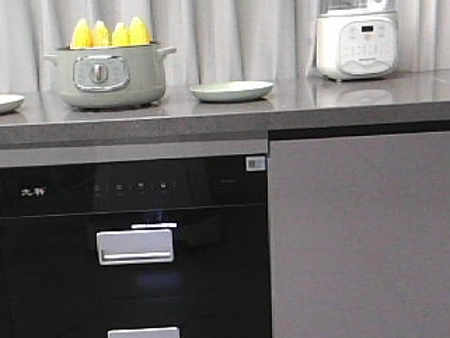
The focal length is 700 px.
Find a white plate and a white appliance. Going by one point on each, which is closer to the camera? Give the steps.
White plate: at (223, 91), depth ≈ 155.2 cm
White appliance: at (356, 28), depth ≈ 177.4 cm
Compare the depths: 155.2 < 177.4
Answer: white plate
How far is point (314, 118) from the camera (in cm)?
142.1
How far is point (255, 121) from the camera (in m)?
1.423
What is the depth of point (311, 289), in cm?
155.2
